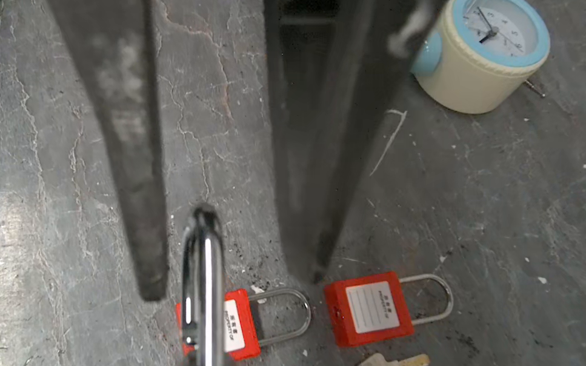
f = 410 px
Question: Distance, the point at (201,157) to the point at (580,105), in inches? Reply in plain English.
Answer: The estimated distance from the point at (580,105) to the point at (201,157) is 13.7 inches.

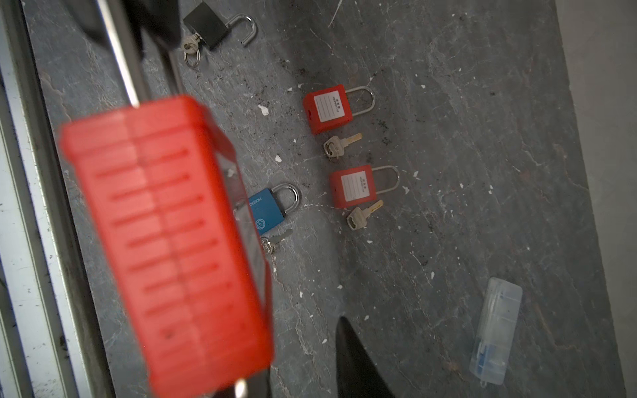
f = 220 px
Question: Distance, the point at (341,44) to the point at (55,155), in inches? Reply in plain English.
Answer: The estimated distance from the point at (55,155) to the point at (341,44) is 12.4 inches.

